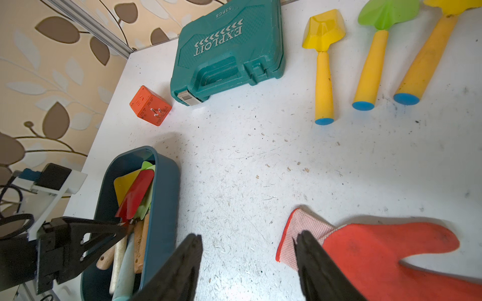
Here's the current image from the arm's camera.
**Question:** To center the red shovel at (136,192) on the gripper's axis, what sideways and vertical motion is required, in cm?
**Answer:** The sideways and vertical offset from the gripper's axis to the red shovel at (136,192) is 21.3 centimetres to the left and 13.2 centimetres down.

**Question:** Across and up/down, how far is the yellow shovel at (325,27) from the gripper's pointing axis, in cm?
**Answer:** You'd move 12.6 centimetres to the right and 12.7 centimetres up.

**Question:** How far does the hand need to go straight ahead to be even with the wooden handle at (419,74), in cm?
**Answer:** Estimated 15.2 centimetres.

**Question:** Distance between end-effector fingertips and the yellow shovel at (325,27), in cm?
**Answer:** The gap is 31.7 centimetres.

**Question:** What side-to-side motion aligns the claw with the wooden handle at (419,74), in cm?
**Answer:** 20.4 centimetres to the right, approximately.

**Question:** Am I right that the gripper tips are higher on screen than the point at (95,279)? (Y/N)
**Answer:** Y.

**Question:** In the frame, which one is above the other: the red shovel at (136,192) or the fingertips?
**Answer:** In the frame, the red shovel at (136,192) is above the fingertips.

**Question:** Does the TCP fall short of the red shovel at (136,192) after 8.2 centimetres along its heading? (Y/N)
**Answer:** Y

